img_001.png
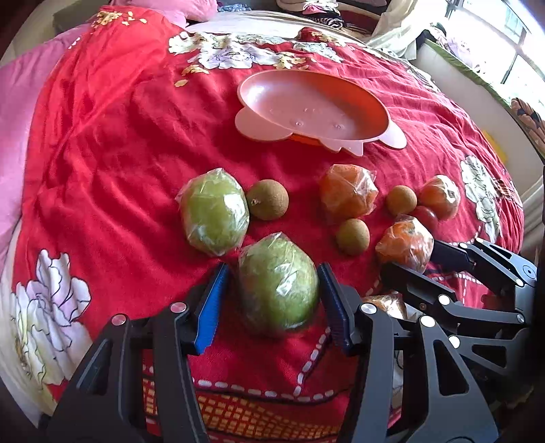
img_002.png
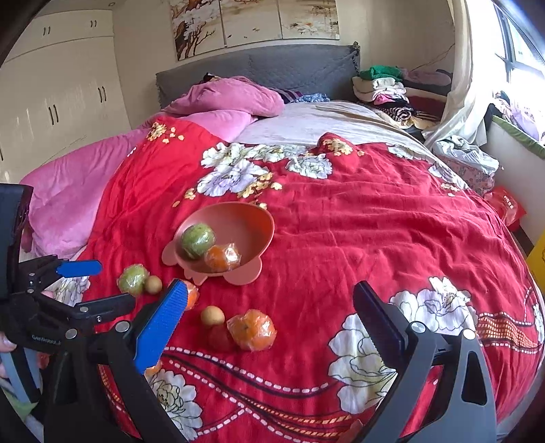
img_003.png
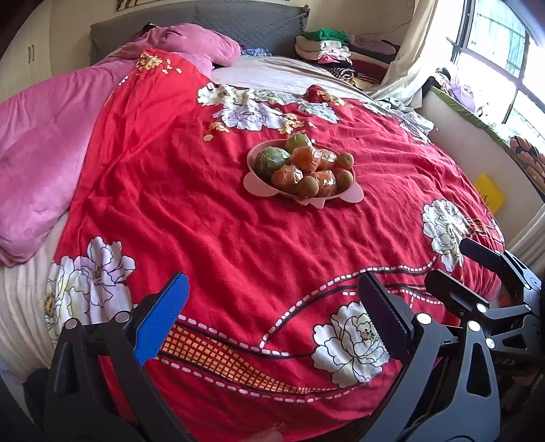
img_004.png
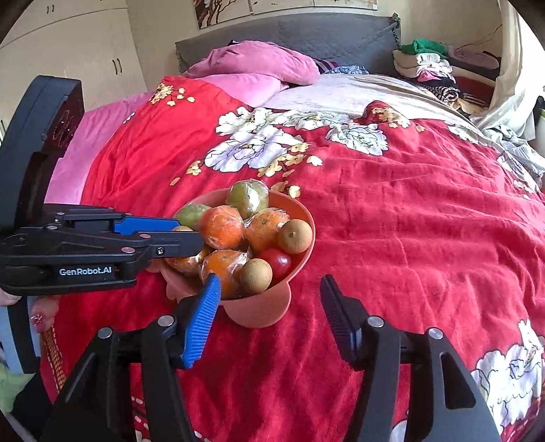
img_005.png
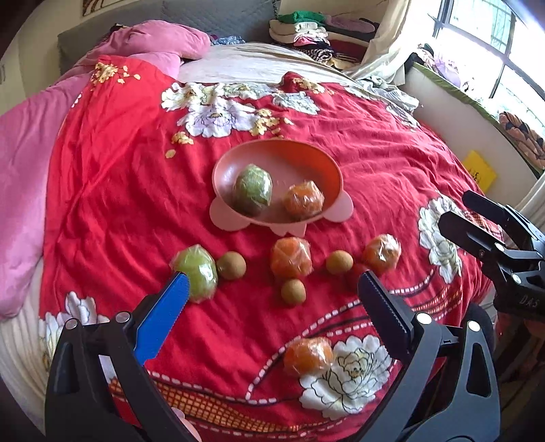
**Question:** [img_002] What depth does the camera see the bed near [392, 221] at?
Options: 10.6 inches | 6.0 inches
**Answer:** 10.6 inches

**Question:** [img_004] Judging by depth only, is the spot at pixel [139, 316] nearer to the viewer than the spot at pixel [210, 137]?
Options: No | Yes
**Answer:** Yes

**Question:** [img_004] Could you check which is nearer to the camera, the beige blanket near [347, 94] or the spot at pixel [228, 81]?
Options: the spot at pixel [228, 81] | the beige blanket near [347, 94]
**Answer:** the spot at pixel [228, 81]

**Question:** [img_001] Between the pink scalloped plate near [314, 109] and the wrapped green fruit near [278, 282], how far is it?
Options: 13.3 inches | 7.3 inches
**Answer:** 7.3 inches

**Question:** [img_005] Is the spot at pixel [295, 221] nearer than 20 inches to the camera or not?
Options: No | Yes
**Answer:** Yes

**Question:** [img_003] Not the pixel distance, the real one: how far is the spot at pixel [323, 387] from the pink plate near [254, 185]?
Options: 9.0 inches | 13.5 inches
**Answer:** 9.0 inches

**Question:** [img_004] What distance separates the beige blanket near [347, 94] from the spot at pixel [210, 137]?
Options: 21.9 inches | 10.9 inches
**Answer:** 21.9 inches

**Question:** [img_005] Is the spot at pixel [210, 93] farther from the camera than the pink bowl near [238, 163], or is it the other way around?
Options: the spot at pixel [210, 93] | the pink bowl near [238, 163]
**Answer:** the spot at pixel [210, 93]

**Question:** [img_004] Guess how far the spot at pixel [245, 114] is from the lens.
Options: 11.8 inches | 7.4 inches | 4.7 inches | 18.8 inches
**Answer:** 18.8 inches

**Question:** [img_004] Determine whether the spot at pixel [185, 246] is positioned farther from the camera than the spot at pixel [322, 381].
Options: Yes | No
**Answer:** Yes

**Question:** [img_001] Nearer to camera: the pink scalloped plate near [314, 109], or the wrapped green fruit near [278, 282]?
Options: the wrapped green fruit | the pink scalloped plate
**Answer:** the wrapped green fruit

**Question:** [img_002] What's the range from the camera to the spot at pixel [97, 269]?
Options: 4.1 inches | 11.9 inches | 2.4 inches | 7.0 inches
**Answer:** 7.0 inches

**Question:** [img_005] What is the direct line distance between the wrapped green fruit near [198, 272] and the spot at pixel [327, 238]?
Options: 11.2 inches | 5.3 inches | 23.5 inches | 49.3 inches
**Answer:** 5.3 inches

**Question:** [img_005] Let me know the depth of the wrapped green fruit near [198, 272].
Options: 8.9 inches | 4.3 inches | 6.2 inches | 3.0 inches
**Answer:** 6.2 inches

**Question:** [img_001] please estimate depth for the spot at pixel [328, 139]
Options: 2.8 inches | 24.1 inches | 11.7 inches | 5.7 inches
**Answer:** 5.7 inches

